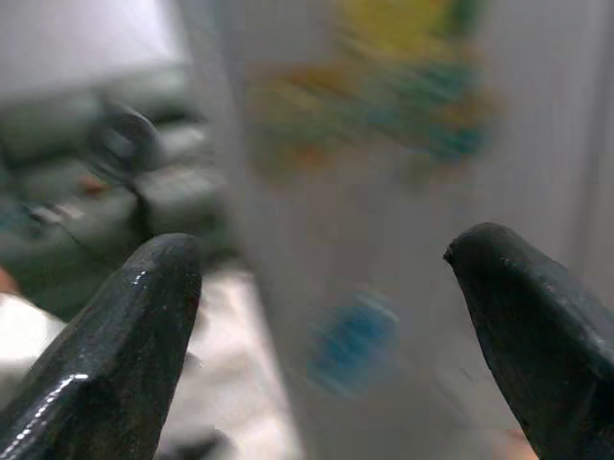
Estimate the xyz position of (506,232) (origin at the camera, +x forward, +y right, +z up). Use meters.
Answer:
(0.086, 0.044, -0.001)

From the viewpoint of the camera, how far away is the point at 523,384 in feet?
0.238

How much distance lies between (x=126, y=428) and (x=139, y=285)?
2.3 centimetres

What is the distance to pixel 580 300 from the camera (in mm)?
64

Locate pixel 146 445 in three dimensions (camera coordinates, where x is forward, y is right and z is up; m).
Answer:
(0.069, -0.029, -0.039)

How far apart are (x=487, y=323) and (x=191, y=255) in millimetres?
69

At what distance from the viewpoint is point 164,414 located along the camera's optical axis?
0.247 ft

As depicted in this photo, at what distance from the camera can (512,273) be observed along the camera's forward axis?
7.4 centimetres

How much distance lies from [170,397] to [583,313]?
7.6 centimetres

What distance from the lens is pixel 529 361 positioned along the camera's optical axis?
7.0 centimetres

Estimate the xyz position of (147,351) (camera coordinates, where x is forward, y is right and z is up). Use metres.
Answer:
(0.066, -0.028, -0.021)

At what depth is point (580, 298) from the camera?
64 mm

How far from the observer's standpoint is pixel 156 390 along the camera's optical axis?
7.0cm

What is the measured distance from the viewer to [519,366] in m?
0.073

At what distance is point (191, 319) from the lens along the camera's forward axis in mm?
89

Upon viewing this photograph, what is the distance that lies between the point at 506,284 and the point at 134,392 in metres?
0.071

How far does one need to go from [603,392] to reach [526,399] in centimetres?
2.0

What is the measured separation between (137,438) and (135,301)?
2.3 cm
